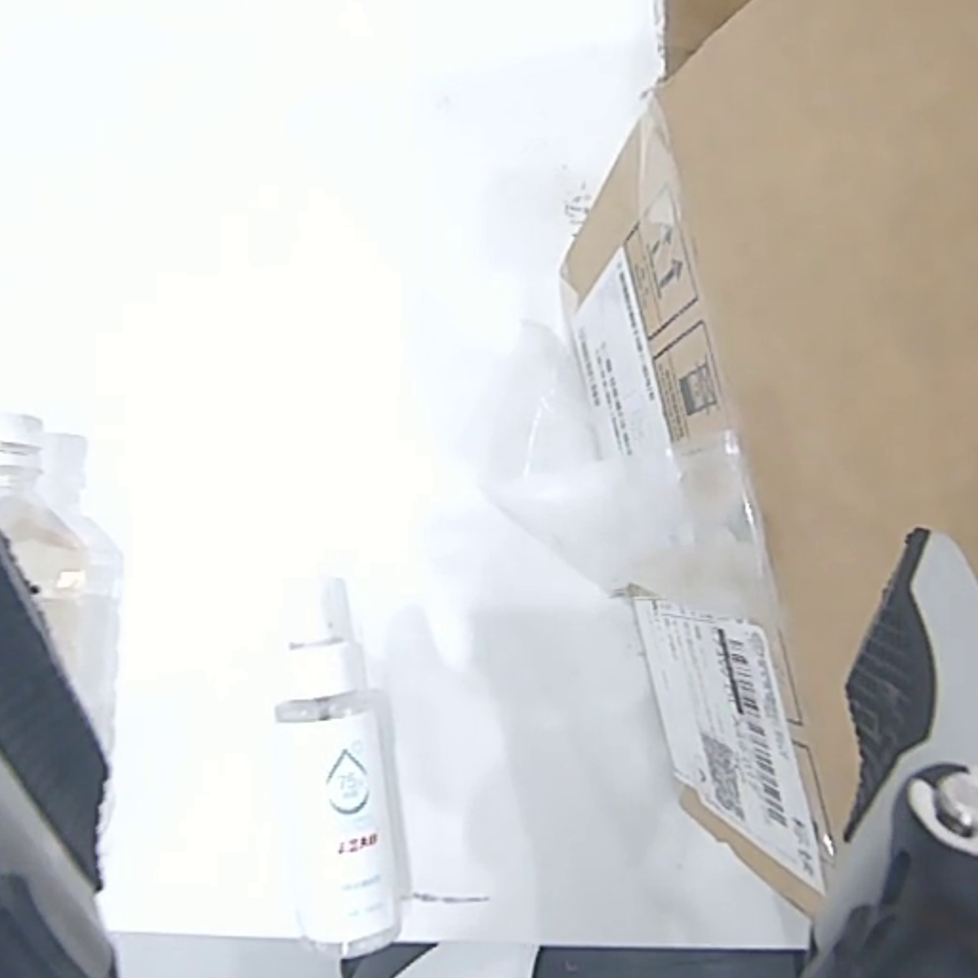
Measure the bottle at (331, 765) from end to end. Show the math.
True span ≈ 14.0 cm
Opposite edges: (305, 582), (360, 956)
Apparent span = √((360 − 305)² + (956 − 582)²) = 378 px
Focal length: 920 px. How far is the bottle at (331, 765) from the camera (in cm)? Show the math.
Depth = focal length × true span / apparent span = 920 × 14.0 / 378 = 34.1 cm
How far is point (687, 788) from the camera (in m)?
0.363
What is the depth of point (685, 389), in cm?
26.5
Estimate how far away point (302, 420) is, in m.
0.383
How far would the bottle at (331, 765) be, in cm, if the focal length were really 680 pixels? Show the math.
Depth = focal length × true span / apparent span = 680 × 14.0 / 378 = 25.2 cm
